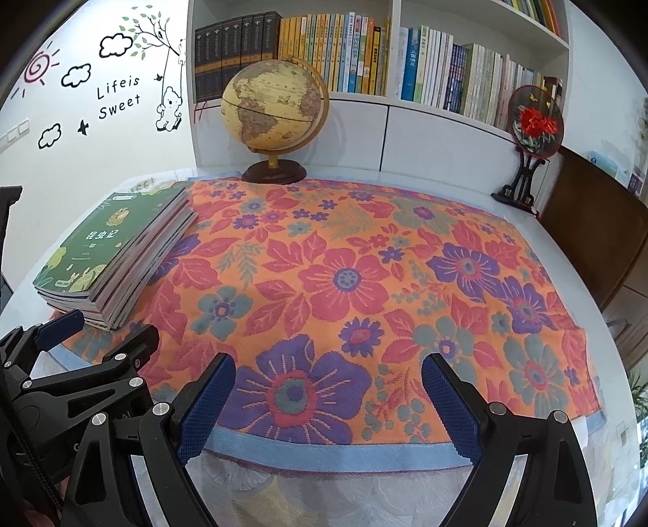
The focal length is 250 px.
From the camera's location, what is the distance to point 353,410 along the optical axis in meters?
0.17

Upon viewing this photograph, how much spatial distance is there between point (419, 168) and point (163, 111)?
2.11 meters

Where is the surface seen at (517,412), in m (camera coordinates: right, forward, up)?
(0.173, 0.156, -0.113)

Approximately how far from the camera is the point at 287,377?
0.18 m

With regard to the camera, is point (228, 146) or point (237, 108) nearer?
point (237, 108)

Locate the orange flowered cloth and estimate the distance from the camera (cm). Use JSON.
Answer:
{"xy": [344, 283], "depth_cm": 26.1}

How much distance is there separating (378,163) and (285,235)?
0.38m

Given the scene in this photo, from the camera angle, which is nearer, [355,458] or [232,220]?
[355,458]

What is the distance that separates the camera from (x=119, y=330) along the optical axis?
0.641ft

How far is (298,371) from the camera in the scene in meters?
0.19

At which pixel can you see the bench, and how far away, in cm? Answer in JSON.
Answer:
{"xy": [506, 206], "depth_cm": 50.5}

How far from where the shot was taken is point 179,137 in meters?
1.66

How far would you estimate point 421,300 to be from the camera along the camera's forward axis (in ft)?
0.82

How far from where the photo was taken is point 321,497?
12.1 cm

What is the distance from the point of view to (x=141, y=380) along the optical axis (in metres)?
0.08

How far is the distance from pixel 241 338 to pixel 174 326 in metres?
0.07

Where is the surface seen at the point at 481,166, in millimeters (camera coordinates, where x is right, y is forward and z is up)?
(398, 497, 312)

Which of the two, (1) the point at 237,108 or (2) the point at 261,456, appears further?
(1) the point at 237,108

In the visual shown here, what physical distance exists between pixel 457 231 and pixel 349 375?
302mm
